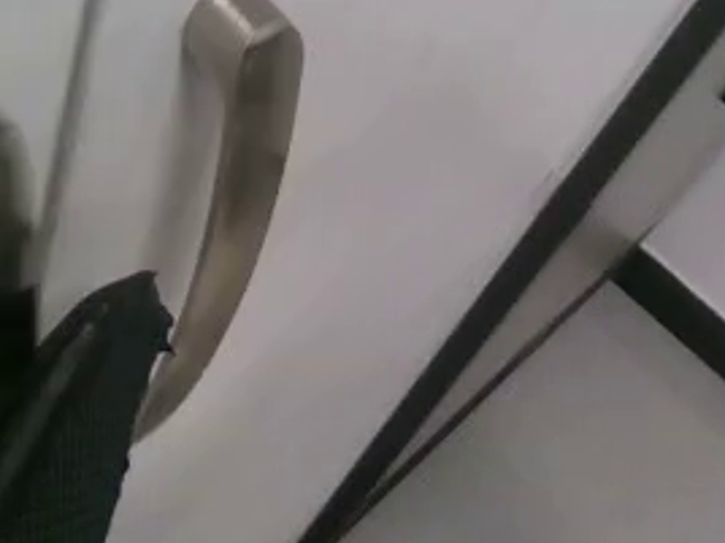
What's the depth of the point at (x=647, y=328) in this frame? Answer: approx. 1.298 metres
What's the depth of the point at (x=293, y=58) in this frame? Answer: approx. 0.162 metres
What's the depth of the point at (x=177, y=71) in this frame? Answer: approx. 0.162 metres
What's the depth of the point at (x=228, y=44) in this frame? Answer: approx. 0.152 metres
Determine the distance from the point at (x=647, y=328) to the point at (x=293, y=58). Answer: approx. 1.226 metres
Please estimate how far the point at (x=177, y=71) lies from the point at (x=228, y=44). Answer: approx. 0.014 metres
